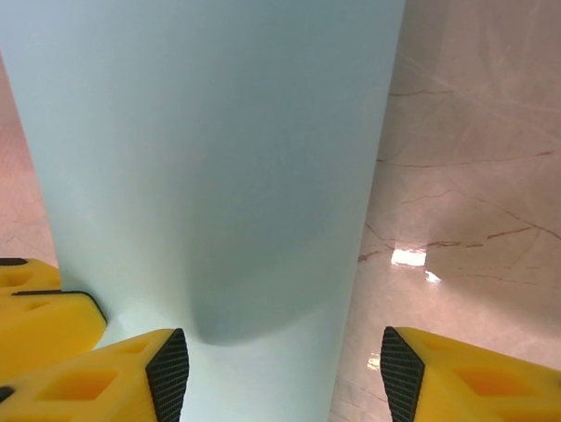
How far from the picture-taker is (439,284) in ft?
0.34

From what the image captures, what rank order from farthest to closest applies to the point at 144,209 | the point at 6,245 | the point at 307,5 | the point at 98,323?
the point at 6,245 > the point at 98,323 > the point at 144,209 > the point at 307,5

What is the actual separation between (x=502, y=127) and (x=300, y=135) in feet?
0.14

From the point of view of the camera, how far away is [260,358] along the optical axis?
0.355 ft

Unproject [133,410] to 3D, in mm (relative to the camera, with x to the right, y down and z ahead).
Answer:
(-25, 34, 63)

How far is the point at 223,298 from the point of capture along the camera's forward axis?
0.10 metres

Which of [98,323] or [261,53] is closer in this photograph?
[261,53]

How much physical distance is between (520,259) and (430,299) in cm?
2.7

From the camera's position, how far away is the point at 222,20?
0.229 feet

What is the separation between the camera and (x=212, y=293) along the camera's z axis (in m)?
0.10

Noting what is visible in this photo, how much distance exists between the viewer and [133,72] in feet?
0.26

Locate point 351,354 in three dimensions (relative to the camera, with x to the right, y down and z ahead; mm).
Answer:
(26, 52, 134)

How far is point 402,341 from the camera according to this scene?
0.08 metres

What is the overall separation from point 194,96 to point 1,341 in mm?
79

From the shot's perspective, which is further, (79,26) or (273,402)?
(273,402)

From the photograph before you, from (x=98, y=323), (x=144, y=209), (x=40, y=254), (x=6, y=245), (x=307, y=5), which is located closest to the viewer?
(x=307, y=5)

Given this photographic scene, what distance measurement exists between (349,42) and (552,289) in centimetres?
7.5

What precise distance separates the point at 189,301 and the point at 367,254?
54 millimetres

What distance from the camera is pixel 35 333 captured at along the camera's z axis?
9.8 centimetres

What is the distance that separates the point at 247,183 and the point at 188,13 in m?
0.04

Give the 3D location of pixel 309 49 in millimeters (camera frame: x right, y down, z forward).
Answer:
(6, -32, 72)

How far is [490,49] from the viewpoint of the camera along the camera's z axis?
0.07m
